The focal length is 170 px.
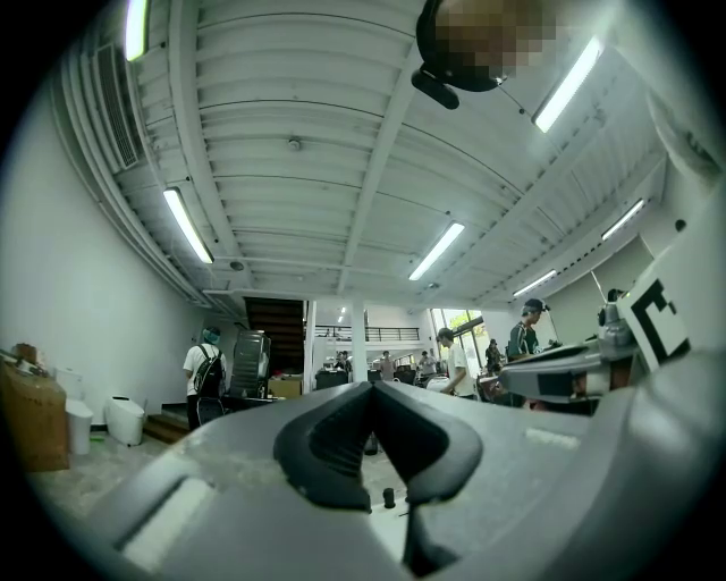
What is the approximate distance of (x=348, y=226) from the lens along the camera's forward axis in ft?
6.656

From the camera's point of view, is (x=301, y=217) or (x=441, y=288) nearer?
(x=301, y=217)

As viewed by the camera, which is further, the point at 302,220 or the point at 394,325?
the point at 394,325

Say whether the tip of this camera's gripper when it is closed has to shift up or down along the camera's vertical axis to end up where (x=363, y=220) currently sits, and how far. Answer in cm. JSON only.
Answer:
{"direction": "up", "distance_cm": 85.3}

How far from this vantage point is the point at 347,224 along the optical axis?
199.1cm

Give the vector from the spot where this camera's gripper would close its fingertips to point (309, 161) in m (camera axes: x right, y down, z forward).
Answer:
(-0.542, -1.261, 1.172)

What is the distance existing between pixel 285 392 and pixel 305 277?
190.1cm

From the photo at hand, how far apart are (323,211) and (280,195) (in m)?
0.501

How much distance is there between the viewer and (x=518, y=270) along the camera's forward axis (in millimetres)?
3086

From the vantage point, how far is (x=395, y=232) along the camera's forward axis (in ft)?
7.040

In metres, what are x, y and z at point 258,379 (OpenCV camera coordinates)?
(-1.791, 1.393, 2.343)

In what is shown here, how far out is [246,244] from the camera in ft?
6.837

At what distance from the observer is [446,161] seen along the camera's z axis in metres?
1.317

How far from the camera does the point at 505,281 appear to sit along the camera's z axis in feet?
11.407

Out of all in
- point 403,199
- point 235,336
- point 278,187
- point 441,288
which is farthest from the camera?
point 235,336

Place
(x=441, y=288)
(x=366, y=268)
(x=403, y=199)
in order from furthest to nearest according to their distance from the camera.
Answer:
(x=441, y=288) > (x=366, y=268) > (x=403, y=199)

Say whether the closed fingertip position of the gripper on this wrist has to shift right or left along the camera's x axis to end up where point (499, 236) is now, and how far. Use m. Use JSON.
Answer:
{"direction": "right", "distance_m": 1.810}

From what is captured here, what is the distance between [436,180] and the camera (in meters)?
1.509

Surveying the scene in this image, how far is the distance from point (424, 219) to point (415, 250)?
57.7 cm

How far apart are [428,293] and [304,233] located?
2714 millimetres

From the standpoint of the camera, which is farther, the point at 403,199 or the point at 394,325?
the point at 394,325

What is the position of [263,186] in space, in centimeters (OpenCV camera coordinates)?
(-106.1, -109.9, 141.6)

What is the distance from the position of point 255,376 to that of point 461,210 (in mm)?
3852

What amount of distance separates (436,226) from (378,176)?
1.095 m

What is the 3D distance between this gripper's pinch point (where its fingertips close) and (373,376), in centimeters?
328.1

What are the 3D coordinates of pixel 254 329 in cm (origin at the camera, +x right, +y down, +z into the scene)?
(-246.7, 77.1, 329.6)

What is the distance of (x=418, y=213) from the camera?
189.5 cm
